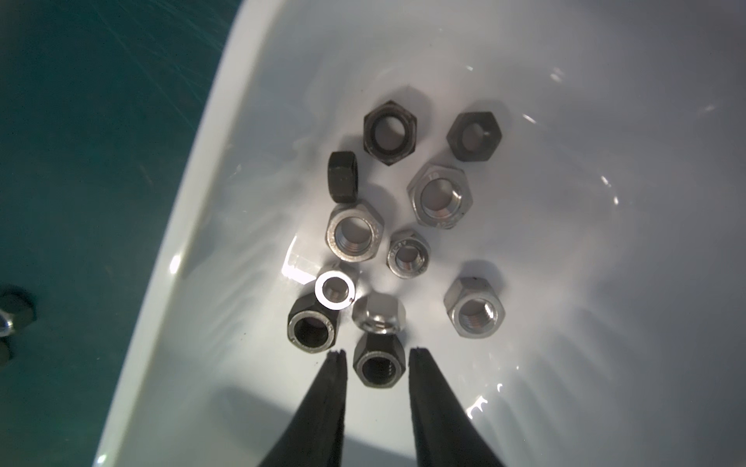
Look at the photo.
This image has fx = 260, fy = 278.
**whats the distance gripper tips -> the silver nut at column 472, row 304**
Something like 5.8 cm.

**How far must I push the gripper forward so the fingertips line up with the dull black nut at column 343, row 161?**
Approximately 4.2 cm.

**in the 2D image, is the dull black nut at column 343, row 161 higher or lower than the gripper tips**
In the 2D image, the dull black nut at column 343, row 161 appears higher than the gripper tips.

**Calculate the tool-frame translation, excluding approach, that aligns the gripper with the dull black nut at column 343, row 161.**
Move 1.6 cm left and 6.3 cm up.

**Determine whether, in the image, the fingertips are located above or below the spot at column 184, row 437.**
In the image, the fingertips are above the spot at column 184, row 437.

